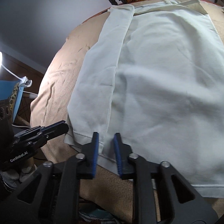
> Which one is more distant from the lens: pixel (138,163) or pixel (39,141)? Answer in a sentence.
My answer is pixel (39,141).
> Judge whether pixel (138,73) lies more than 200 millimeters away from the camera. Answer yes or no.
No.
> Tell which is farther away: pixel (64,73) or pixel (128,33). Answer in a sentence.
Pixel (64,73) is the farther one.
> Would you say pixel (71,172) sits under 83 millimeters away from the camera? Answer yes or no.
Yes.
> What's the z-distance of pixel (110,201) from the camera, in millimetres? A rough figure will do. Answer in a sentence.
I'd estimate 109 millimeters.
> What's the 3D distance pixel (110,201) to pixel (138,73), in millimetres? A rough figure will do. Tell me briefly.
Roughly 174 millimeters in a straight line.
